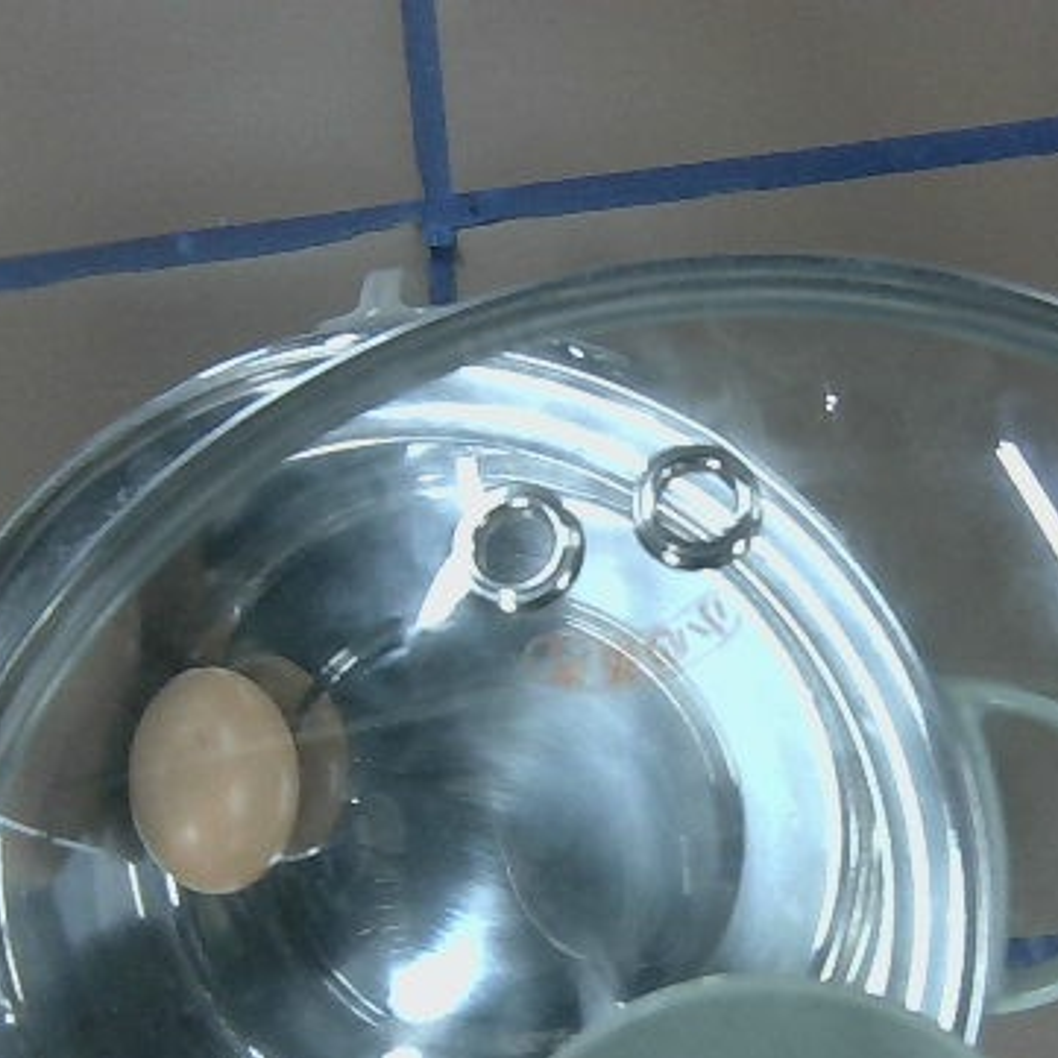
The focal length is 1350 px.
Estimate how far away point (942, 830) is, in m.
0.269
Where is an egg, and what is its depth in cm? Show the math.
Pixel: (230, 783)
Endpoints: (130, 781), (297, 781)
Apparent size = 297 - 130 = 167 px
Actual size ≈ 2.9 cm
Depth = focal length * actual size / apparent size = 1350 * 2.9 / 167 = 23.4 cm
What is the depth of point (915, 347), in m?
0.202
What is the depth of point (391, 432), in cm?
21.1
